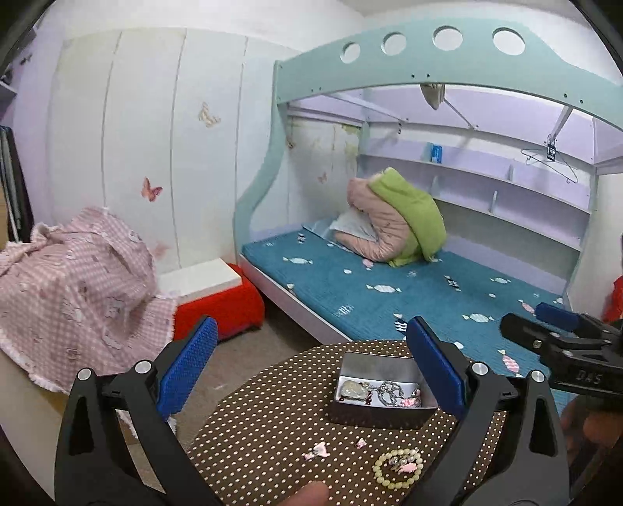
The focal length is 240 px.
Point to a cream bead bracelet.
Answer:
[397,468]

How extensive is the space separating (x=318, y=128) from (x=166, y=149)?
3.531 feet

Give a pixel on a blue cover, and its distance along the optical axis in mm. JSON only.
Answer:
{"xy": [409, 288], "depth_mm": 1144}

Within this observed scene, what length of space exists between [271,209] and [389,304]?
995 millimetres

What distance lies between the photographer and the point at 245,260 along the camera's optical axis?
144.0 centimetres

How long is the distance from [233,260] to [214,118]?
91.0 cm

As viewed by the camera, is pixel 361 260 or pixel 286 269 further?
pixel 361 260

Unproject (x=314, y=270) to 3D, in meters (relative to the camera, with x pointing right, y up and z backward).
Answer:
(0.015, -0.107, -1.283)

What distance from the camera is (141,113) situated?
840 millimetres

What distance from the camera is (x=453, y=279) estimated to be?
4.002ft

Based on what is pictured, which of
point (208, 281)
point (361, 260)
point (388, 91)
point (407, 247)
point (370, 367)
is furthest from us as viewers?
point (388, 91)

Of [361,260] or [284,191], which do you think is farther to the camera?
[284,191]

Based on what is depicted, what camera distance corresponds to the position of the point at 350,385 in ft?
1.089

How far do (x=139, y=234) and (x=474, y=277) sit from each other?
1.980 meters

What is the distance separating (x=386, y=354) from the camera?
1.336 feet

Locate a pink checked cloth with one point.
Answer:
(70, 280)

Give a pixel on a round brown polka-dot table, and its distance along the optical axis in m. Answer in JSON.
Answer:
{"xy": [264, 428], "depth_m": 0.263}

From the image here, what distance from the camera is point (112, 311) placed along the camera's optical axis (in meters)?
0.556

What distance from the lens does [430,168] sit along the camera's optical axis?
60.02 inches

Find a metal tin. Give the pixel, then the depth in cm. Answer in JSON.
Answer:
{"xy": [346, 412], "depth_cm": 25.9}

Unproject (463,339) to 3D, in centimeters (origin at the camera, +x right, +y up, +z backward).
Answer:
(61.5, -36.0, -77.5)

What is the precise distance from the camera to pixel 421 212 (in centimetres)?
130.9
